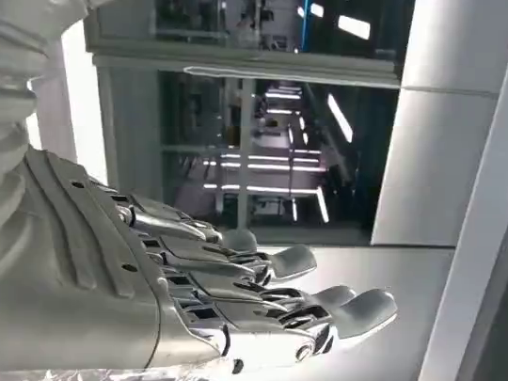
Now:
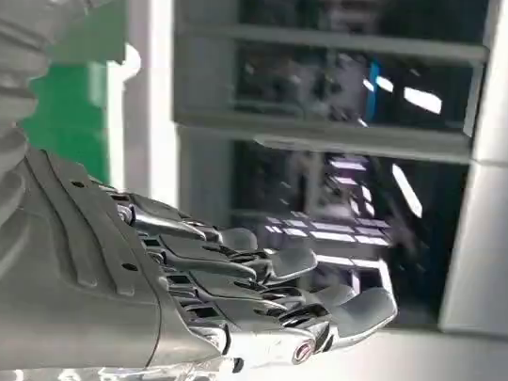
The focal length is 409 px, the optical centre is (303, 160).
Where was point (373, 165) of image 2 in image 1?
[306, 92]
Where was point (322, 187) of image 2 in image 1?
[256, 118]
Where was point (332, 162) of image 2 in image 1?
[267, 93]
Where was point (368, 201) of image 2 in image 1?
[302, 130]
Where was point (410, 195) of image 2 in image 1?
[342, 121]
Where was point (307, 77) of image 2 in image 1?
[234, 2]
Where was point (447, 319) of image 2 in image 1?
[377, 235]
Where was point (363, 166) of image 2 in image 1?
[297, 95]
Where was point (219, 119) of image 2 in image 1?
[143, 49]
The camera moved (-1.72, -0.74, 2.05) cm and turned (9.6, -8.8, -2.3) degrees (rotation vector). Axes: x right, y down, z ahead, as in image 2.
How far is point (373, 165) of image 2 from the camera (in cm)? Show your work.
In image 1: (306, 92)
Lens distortion: small
With the camera's turn undone = (306, 92) rotated by (-9.6, 8.8, 2.3) degrees = (370, 162)
Disparity in x = 370 - 373 = -3 px, too small to triangulate
Depth: about 277.4 cm
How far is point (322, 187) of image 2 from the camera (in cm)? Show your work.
In image 1: (256, 118)
Lens distortion: small
With the camera's turn undone = (256, 118) rotated by (-9.6, 8.8, 2.3) degrees = (320, 186)
Disparity in x = 320 - 322 = -2 px, too small to triangulate
Depth: about 285.9 cm
